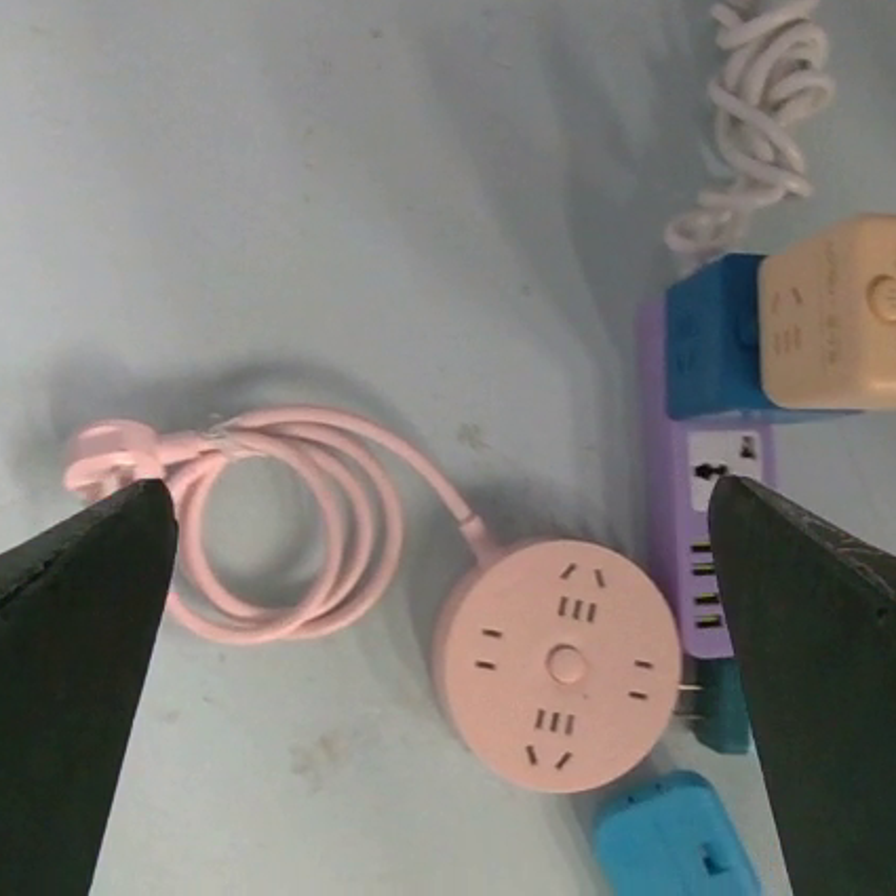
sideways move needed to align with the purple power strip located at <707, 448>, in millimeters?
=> 111 millimeters right.
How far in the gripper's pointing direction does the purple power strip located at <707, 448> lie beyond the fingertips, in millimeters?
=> 147 millimeters.
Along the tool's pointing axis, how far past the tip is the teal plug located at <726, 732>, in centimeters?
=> 5.0 centimeters.
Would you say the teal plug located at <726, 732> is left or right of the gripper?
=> Right.
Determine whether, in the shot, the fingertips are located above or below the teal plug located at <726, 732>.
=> Above.
